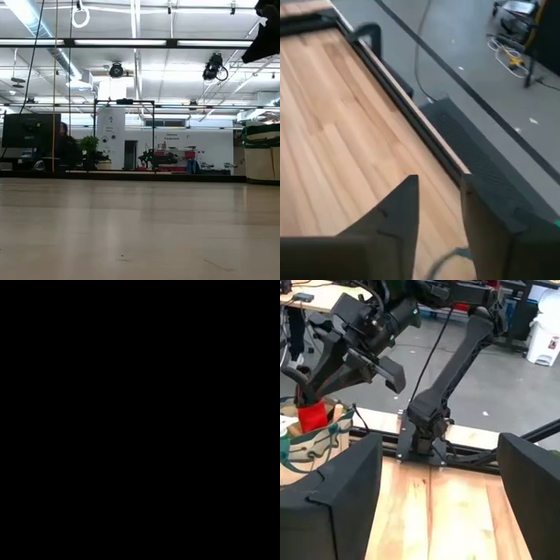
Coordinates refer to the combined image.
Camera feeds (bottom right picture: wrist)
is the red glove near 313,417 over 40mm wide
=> Yes.
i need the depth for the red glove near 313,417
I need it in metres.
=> Roughly 0.600m.
